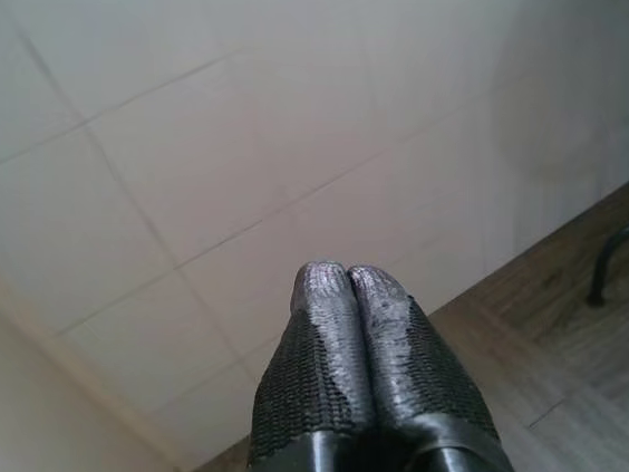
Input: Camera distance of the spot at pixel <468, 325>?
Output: About 39.3 inches from the camera.
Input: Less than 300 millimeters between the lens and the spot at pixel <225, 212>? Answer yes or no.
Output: No
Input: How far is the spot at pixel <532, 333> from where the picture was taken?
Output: It's 36.9 inches away.
